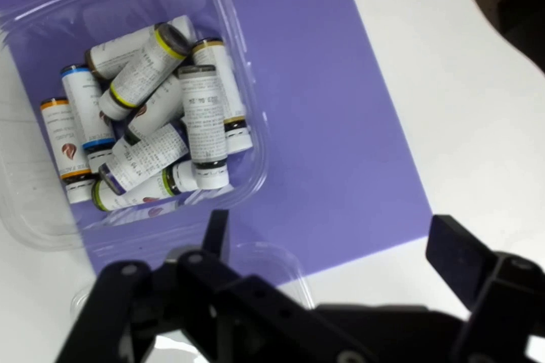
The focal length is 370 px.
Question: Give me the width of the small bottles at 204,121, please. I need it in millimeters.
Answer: 25 millimeters

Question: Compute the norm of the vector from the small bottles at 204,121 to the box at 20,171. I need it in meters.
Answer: 0.18 meters

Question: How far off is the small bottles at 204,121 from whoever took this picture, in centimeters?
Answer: 24 centimeters

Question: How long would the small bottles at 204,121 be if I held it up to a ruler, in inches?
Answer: 3 inches

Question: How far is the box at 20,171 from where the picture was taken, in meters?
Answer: 0.31 meters

